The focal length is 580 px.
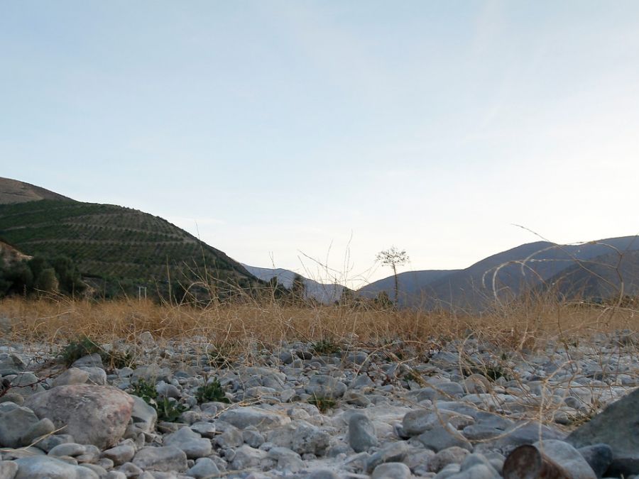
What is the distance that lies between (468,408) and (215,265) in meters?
3.72

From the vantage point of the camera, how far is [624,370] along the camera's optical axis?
11.3 feet

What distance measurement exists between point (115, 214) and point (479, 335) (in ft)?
248

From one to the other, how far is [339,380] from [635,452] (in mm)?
1846

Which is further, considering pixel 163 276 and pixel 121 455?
pixel 163 276

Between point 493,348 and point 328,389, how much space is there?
1.67 metres

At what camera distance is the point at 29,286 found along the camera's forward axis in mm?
20247

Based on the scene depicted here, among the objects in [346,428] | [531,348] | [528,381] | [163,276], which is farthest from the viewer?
[163,276]

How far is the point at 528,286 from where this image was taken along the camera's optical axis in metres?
4.55

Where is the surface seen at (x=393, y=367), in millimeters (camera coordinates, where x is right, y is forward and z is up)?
(481, 3752, -834)

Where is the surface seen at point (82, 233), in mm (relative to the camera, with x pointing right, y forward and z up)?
(-26775, 65700, 630)

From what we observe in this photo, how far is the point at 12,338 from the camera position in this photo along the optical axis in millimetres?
5439

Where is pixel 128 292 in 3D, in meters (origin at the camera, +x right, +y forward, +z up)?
(-6.35, 19.34, -1.78)

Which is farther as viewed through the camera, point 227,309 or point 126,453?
point 227,309

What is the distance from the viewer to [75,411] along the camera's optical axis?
2.27 meters

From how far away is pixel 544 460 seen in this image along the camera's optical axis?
160 centimetres

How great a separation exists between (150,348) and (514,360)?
105 inches

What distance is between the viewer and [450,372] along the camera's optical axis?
3.70 m

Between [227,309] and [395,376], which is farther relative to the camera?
[227,309]

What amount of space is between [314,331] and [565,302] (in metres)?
2.19

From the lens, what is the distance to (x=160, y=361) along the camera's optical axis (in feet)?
13.3

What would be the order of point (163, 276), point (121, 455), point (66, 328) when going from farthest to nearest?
point (163, 276), point (66, 328), point (121, 455)

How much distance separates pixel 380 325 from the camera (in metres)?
4.59
